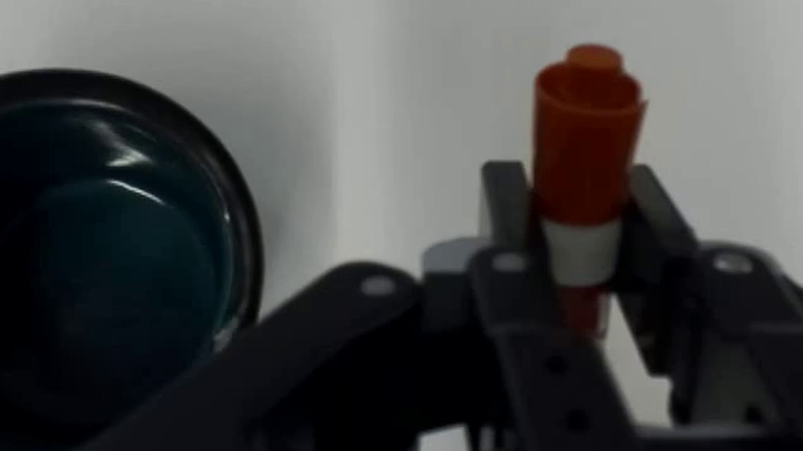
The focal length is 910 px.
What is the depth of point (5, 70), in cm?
32.5
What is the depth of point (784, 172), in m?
0.369
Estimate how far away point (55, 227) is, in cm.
30.2
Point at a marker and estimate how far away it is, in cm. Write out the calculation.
Position in the image: (586, 148)
Endpoints: (534, 186), (628, 191)
Apparent size = √((628 - 534)² + (191 - 186)²) = 94 px
Real size ≈ 1.6 cm
Depth = focal length · real size / apparent size = 910 · 1.6 / 94 = 15.5 cm
